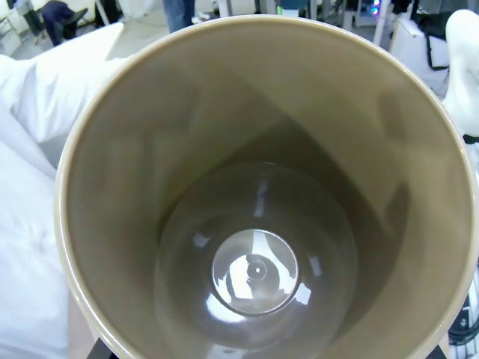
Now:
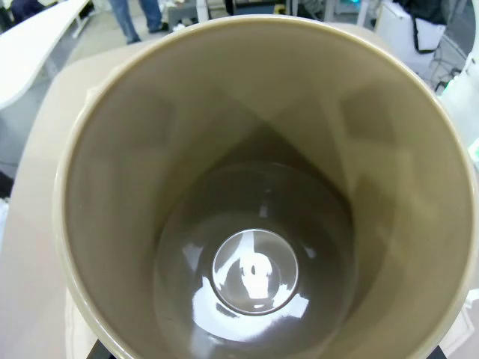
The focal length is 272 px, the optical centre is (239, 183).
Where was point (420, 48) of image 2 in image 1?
[434, 64]
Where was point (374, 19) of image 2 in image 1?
[391, 33]
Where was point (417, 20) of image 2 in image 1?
[430, 38]
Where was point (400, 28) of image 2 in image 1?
[413, 46]
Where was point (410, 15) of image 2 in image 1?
[423, 33]
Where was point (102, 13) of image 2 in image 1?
[131, 20]
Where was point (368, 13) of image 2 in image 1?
[387, 26]
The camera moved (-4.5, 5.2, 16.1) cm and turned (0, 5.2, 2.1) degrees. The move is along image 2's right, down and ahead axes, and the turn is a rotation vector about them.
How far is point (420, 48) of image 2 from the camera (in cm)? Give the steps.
In image 1: (434, 64)
Lens distortion: too large to triangulate
Estimated depth ≈ 154.1 cm
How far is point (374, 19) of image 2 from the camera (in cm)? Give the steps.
In image 1: (391, 33)
Lens distortion: too large to triangulate
Estimated depth ≈ 215.8 cm
